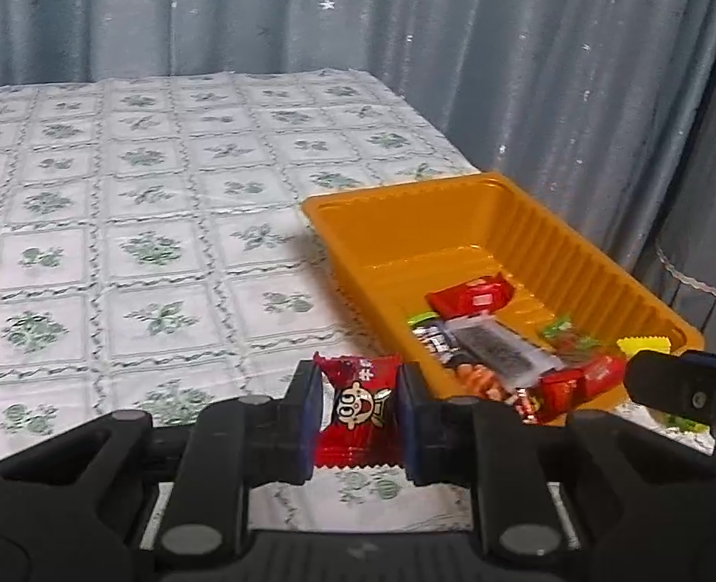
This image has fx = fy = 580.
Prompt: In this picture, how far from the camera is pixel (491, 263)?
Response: Around 0.549 meters.

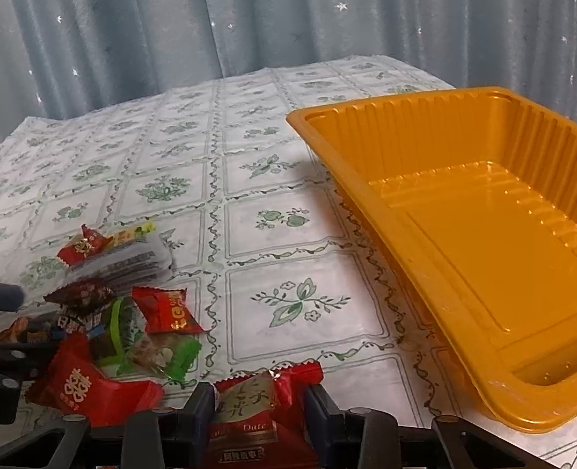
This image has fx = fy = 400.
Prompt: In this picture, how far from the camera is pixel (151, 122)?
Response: Around 0.557 meters.

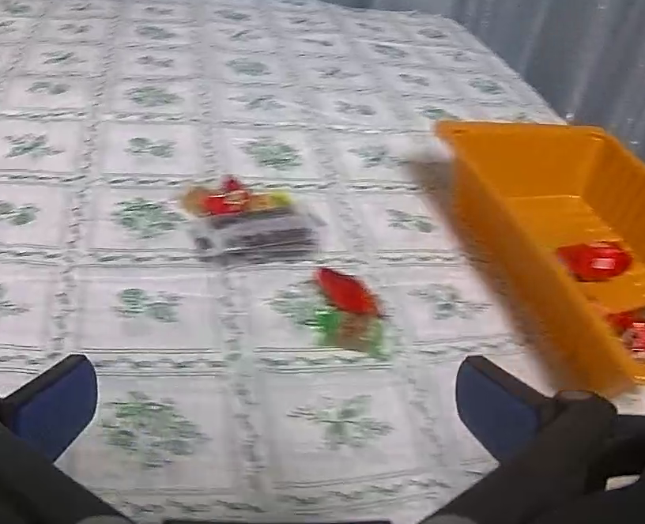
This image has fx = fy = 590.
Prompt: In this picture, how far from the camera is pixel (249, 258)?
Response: Around 0.401 meters.

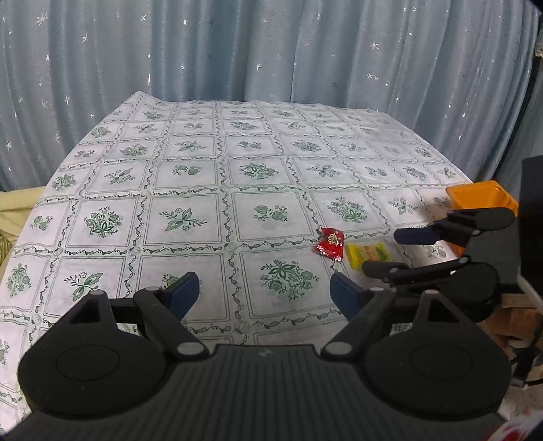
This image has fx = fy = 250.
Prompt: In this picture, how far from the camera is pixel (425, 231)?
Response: Around 0.224 meters.

